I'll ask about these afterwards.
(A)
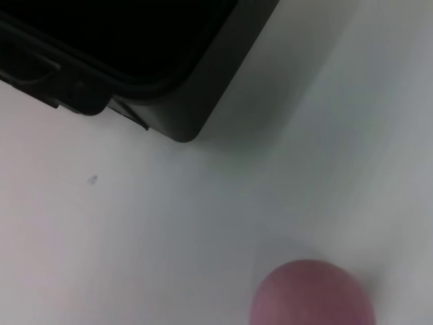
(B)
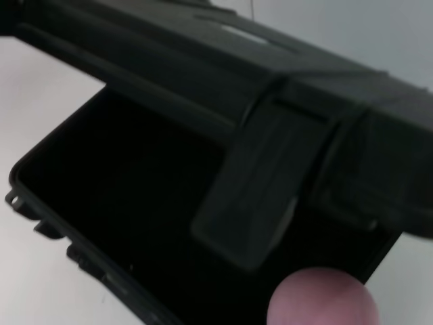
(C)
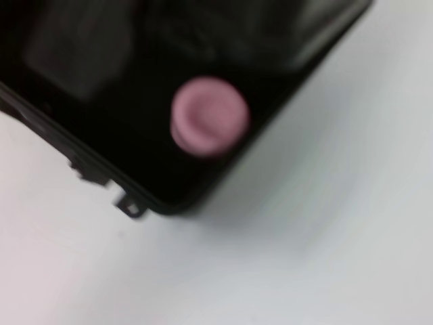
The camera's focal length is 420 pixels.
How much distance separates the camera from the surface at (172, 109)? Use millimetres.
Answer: 339 millimetres
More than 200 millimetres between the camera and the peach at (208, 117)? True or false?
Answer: true
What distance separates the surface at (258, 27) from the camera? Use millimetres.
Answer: 345 millimetres
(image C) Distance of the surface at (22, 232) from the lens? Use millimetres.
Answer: 338 millimetres
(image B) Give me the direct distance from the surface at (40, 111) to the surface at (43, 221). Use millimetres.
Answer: 253 millimetres
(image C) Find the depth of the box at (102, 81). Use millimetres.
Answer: 342 millimetres
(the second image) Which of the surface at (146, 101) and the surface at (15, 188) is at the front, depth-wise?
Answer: the surface at (146, 101)
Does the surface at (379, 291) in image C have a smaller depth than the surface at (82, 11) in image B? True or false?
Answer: false
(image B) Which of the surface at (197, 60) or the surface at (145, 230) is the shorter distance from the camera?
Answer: the surface at (197, 60)
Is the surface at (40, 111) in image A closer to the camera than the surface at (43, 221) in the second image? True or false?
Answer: true
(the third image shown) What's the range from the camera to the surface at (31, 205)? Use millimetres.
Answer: 343 millimetres
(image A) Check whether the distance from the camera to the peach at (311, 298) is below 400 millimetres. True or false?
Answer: true
